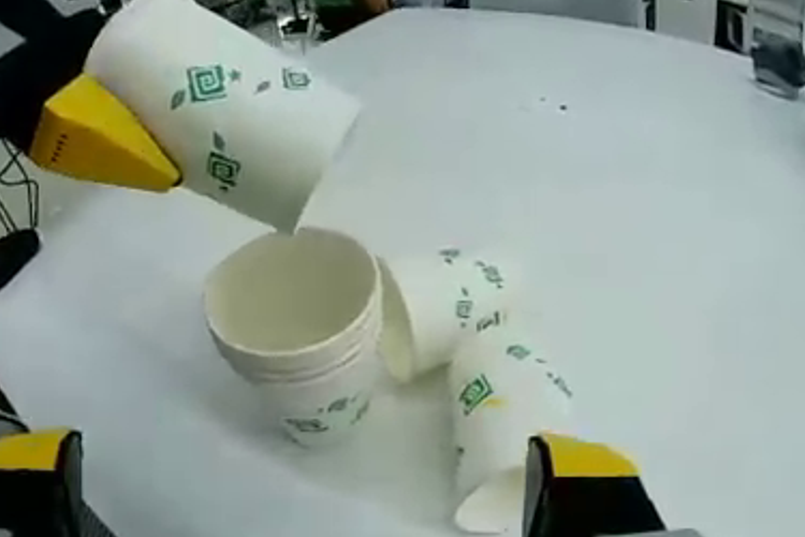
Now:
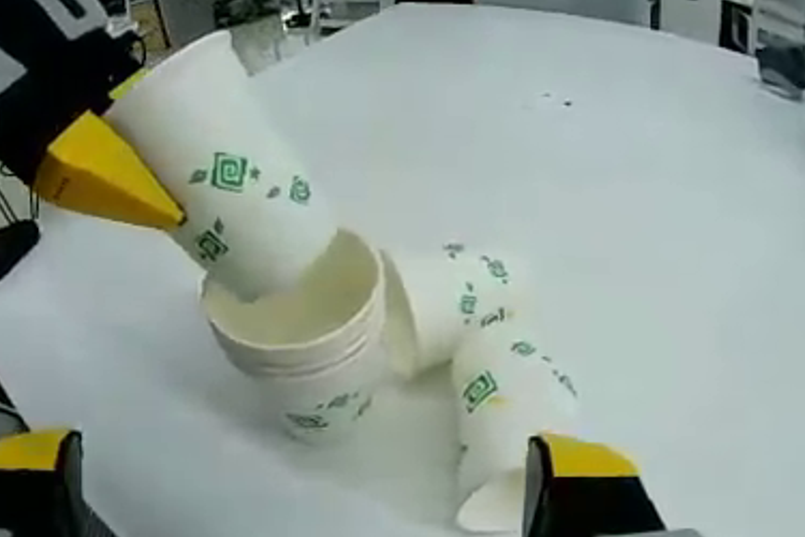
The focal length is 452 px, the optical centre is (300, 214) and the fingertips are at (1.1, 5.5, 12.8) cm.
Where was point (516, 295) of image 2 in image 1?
[511, 299]
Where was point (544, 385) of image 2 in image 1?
[539, 387]
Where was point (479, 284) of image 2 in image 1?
[475, 289]
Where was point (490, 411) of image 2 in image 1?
[487, 413]
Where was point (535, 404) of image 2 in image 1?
[531, 406]
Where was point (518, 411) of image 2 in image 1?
[515, 412]
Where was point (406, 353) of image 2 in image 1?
[403, 357]
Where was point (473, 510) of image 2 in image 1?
[470, 510]
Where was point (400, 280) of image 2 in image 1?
[397, 286]
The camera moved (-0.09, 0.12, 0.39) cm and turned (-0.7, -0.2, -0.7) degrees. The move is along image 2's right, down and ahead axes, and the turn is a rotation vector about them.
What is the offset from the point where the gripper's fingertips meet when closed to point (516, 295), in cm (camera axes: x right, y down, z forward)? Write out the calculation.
Match in image 1: (511, 299)
Lens distortion: too large to triangulate
Depth ≈ 22.1 cm
Right of the camera ≈ 11.6 cm
Down from the camera ≈ 4.4 cm
Offset = (right, down, depth) − fingertips = (11.6, 4.4, 22.1) − (1.1, 5.5, 12.8) = (10.5, -1.1, 9.3) cm
Between the fingers? no
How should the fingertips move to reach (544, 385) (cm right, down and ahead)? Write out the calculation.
Match in image 1: (539, 387)
Lens distortion: too large to triangulate
Depth ≈ 15.8 cm
Right of the camera ≈ 10.1 cm
Down from the camera ≈ 7.1 cm
Offset = (right, down, depth) − fingertips = (10.1, 7.1, 15.8) − (1.1, 5.5, 12.8) = (9.0, 1.6, 3.0) cm
Between the fingers? no
